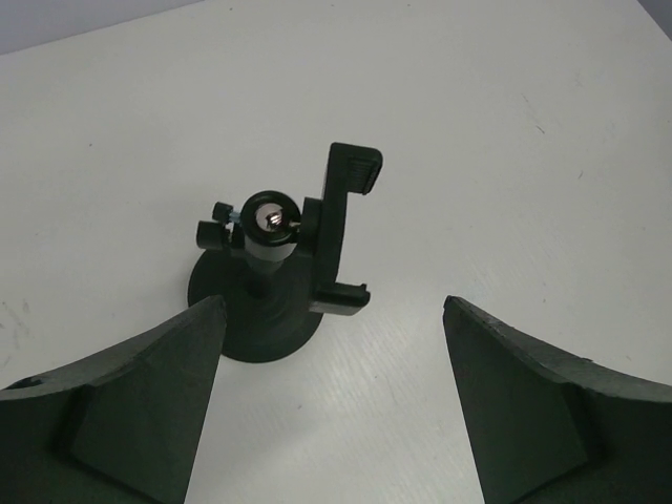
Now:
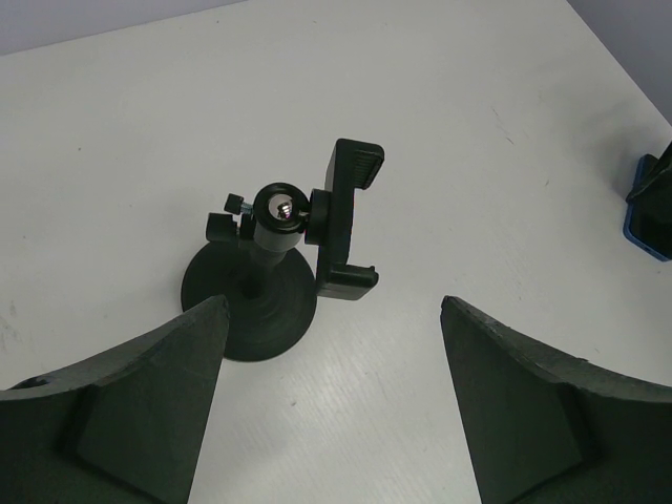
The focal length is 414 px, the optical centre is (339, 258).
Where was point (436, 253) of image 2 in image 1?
[454, 252]
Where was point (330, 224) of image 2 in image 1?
[319, 236]
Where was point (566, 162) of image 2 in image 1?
[603, 152]
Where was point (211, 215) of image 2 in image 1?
[201, 223]
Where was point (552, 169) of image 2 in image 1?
[587, 160]
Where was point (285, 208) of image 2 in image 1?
[273, 218]
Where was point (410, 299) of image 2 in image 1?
[424, 300]
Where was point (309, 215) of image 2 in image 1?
[300, 226]
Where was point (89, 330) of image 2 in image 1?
[97, 327]
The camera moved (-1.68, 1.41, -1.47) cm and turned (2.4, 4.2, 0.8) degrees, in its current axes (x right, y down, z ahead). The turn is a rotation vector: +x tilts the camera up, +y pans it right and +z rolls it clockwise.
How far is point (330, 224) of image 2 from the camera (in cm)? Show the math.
In image 1: (319, 236)
Lens distortion: small
With the camera's turn undone = (319, 236) rotated by (-2.4, -4.2, -0.8) degrees = (288, 254)
Parallax in x = 288 - 330 = -42 px
Pixels from centre = 288 - 339 = -51 px
Depth = (focal length * move right - pixels from centre * move ahead) / parallax = (414 * (-1.68) - (-51) * (-1.47)) / (-42) = (-695.52 - 74.97) / (-42) = -770.49 / (-42) = 18.3 cm
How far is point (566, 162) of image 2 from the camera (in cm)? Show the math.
In image 1: (603, 152)
Lens distortion: small
With the camera's turn undone = (603, 152) rotated by (-2.4, -4.2, -0.8) degrees = (559, 171)
Parallax in y = 171 - 162 = 9 px, too small to triangulate
Depth by eye ≈ 51.3 cm
